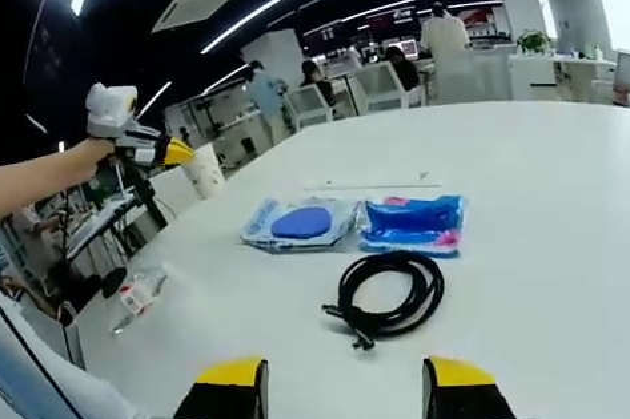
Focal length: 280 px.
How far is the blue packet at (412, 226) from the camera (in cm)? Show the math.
Real size ≈ 12.8 cm
Edge pixels: (360, 226), (461, 226)
Apparent size = 461 − 360 = 101 px
Distance from the camera = focal length × real size / apparent size = 280 × 12.8 / 101 = 35.5 cm
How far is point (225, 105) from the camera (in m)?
4.815
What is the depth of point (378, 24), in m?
2.630
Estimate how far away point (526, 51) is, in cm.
216.3
